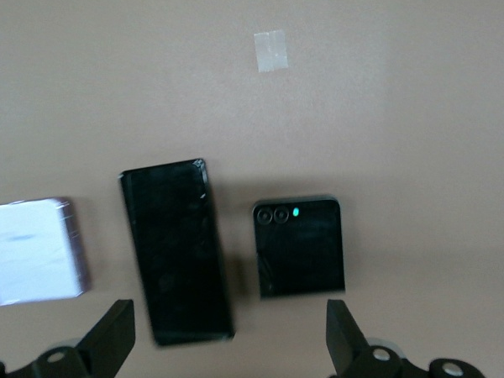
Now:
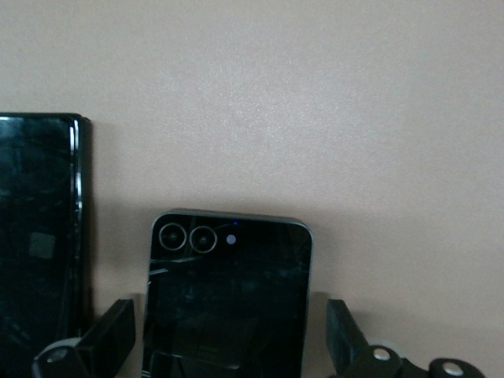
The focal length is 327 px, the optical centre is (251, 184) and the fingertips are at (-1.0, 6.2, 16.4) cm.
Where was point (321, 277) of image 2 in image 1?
[348, 232]
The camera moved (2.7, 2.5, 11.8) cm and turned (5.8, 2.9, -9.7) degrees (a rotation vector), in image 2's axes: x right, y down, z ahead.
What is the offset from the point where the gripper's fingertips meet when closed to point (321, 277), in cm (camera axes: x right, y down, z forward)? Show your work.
Match in image 1: (348, 232)
Lens distortion: small
Corrected for the turn = (348, 232) rotated by (-5.8, -2.9, 9.7) degrees = (320, 280)
Parallax in y = 280 - 277 = 3 px, too small to triangulate
Estimated depth ≈ 15.8 cm
Right of the camera = (x - centre x) × depth / focal length = (321 - 251) × 15.8 / 327 = 3.4 cm
Down from the camera = (y - centre y) × depth / focal length = (277 - 184) × 15.8 / 327 = 4.5 cm
From the fingertips = (right, down, depth) - fingertips = (3.4, 4.5, 15.8) - (-1.0, 6.2, 16.4) = (4.4, -1.7, -0.6) cm
Between the fingers? maybe
